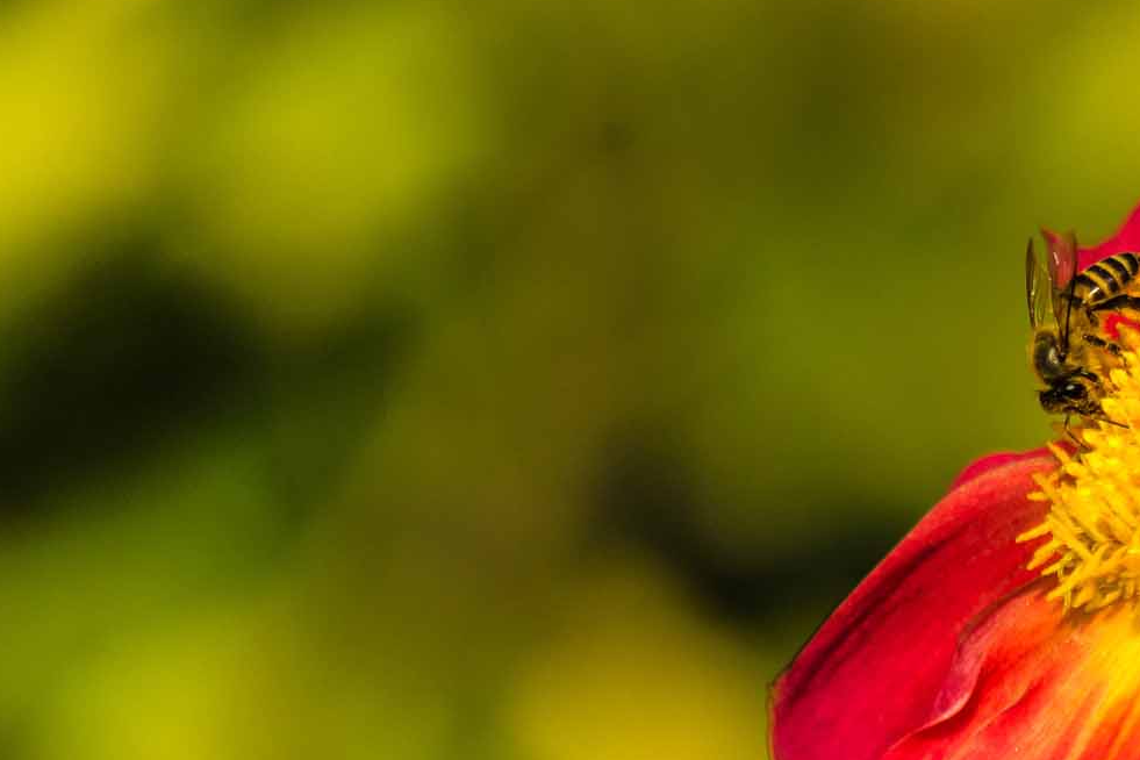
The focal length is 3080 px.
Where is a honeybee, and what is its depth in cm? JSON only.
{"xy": [1074, 320], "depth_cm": 19.8}
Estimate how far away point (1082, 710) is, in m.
0.179
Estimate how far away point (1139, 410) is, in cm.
18.7
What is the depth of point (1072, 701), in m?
0.180
